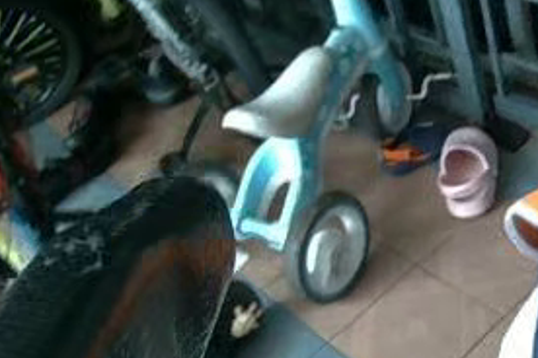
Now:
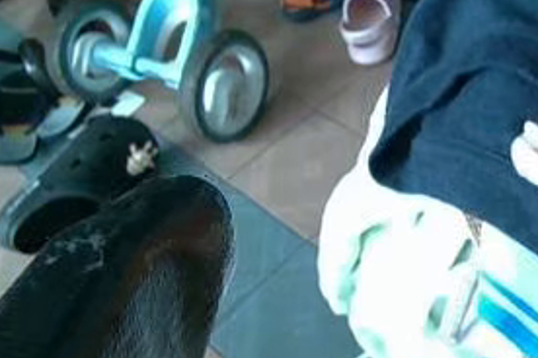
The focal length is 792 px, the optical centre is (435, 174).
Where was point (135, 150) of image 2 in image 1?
[240, 313]
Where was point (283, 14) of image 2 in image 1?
[382, 168]
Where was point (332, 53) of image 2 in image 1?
[431, 206]
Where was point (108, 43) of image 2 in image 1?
hidden
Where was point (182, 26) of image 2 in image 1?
[285, 187]
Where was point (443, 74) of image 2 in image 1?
out of view
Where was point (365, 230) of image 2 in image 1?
out of view
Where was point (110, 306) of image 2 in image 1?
on the gripper
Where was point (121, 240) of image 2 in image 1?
on the gripper
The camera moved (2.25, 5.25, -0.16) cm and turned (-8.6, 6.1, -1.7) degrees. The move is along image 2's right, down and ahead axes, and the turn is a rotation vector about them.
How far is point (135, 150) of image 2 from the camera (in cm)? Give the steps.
In image 1: (240, 313)
Lens distortion: small
Corrected for the turn = (240, 313) rotated by (8.6, -6.1, 1.7) degrees = (149, 188)
Parallax in y = 188 - 150 = 38 px
Pixels from centre = 188 - 174 = 14 px
Depth = (focal length · move down - pixels from centre · move ahead) / parallax = (792 · 5.25 - 14 · (-0.16)) / 38 = (4158 - (-2.24)) / 38 = 4160.24 / 38 = 109.5 cm
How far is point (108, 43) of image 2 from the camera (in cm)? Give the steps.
In image 1: hidden, so can't triangulate
Estimated depth ≈ 119.4 cm
